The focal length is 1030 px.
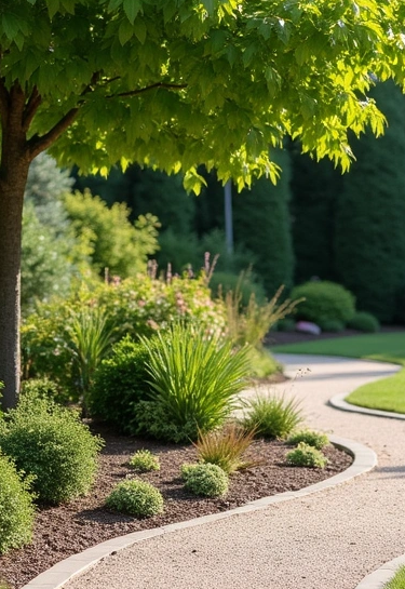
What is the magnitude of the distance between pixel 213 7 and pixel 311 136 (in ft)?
7.11

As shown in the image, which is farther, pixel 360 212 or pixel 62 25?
pixel 360 212

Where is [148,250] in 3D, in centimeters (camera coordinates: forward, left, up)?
(1977, 104, 85)

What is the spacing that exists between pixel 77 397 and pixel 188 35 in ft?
18.0

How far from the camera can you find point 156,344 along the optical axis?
30.3ft

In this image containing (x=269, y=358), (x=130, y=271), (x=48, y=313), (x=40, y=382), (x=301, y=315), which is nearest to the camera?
(x=40, y=382)

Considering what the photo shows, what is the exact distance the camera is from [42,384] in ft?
32.7

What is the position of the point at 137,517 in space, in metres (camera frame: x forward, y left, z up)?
(6.81, 0.43, -1.45)

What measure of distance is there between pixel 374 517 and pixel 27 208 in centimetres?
1038

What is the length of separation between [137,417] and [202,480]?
183cm

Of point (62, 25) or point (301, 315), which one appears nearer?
point (62, 25)

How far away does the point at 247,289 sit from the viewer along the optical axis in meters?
22.5

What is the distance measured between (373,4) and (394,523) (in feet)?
11.1

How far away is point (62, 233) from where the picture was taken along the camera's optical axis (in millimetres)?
18617

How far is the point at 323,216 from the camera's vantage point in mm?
33350

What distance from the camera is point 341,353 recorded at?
19745 mm

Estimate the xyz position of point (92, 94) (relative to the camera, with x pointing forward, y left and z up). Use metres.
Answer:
(7.36, 0.80, 1.45)

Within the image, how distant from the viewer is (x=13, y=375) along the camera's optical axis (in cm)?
835

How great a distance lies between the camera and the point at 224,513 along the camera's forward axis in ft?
23.0

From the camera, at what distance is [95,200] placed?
2056 cm

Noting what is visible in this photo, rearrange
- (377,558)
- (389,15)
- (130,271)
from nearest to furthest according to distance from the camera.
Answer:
(377,558)
(389,15)
(130,271)

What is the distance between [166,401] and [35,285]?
6.68 meters

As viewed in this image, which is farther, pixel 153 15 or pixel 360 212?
pixel 360 212
